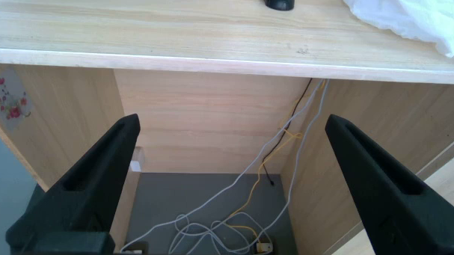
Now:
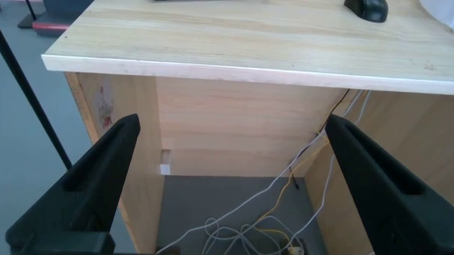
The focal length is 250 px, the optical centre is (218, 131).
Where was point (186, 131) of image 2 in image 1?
[153, 127]
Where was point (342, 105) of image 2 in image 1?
[304, 100]
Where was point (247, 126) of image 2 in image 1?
[214, 122]
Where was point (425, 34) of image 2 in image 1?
[325, 21]
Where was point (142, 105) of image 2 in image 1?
[89, 100]
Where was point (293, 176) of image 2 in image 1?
[267, 172]
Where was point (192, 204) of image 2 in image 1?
[164, 200]
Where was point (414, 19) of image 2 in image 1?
[328, 8]
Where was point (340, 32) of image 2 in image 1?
[228, 20]
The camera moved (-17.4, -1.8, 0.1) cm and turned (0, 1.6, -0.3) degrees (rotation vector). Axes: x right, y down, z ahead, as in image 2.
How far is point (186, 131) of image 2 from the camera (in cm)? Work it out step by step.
In image 1: (153, 127)
Lens distortion: small
Corrected for the turn = (153, 127) rotated by (0, -1.6, 0.3) degrees = (146, 127)
Shift in x = 146 - 186 = -40 px
Pixels from centre = 146 - 218 = -72 px
Depth = (focal length × move right - pixels from centre × move ahead) / shift = (250 × (-17.4) - (-72) × 0.1) / (-40) = (-4350 - (-7.2)) / (-40) = -4342.8 / (-40) = 108.6 cm
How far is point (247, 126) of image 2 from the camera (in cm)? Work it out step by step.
In image 1: (214, 122)
Lens distortion: small
Corrected for the turn = (214, 122) rotated by (0, -1.6, 0.3) degrees = (207, 122)
Shift in x = 207 - 247 = -40 px
Pixels from centre = 207 - 218 = -11 px
Depth = (focal length × move right - pixels from centre × move ahead) / shift = (250 × (-17.4) - (-11) × 0.1) / (-40) = (-4350 - (-1.1)) / (-40) = -4348.9 / (-40) = 108.7 cm
